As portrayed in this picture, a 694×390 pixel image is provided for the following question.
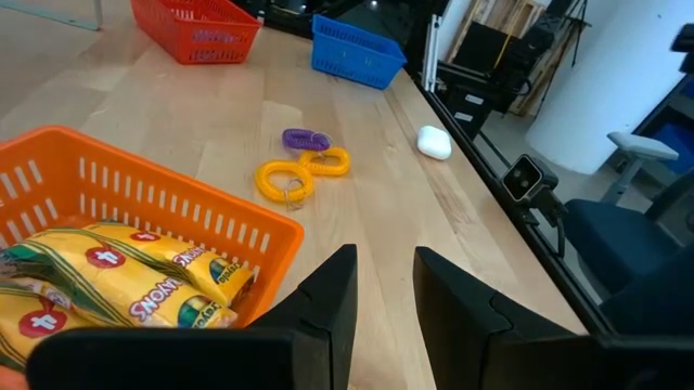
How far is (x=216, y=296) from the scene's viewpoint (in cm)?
19.5

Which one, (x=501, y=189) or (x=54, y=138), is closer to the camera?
(x=54, y=138)

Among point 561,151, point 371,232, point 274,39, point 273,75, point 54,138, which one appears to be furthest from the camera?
point 561,151

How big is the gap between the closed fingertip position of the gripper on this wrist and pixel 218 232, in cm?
14.8

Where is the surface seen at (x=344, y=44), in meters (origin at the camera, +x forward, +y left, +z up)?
(0.570, 0.009, 0.252)

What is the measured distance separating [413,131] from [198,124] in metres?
0.298

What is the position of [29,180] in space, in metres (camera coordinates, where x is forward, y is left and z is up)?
(0.205, 0.189, 0.011)

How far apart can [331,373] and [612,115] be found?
10.963ft

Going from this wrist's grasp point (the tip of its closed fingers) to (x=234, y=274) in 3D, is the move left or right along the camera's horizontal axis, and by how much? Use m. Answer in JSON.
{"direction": "left", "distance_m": 0.081}

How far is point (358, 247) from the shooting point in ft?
0.964

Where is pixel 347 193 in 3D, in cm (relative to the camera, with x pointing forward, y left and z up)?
(34.5, 0.2, 0.6)

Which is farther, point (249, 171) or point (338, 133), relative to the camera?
point (338, 133)

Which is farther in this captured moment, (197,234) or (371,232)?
(371,232)

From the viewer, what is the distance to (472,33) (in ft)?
10.208

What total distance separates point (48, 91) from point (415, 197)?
0.377m

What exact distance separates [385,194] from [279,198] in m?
0.114

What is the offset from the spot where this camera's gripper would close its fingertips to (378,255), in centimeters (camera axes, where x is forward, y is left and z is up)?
(18.3, -1.4, -2.8)

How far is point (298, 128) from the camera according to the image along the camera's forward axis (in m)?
0.423

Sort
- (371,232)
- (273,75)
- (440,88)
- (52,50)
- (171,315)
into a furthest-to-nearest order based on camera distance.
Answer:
1. (440,88)
2. (273,75)
3. (52,50)
4. (371,232)
5. (171,315)

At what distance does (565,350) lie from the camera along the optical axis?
0.041m

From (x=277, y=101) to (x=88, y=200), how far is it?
0.909 ft

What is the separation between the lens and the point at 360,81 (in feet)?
2.042

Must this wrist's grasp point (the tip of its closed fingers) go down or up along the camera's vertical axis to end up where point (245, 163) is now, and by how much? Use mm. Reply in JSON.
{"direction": "up", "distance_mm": 54}

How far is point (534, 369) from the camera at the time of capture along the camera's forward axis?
47 millimetres

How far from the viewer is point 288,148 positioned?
38.2 centimetres

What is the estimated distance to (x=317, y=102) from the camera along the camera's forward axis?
0.501 metres

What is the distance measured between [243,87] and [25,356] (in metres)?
0.384
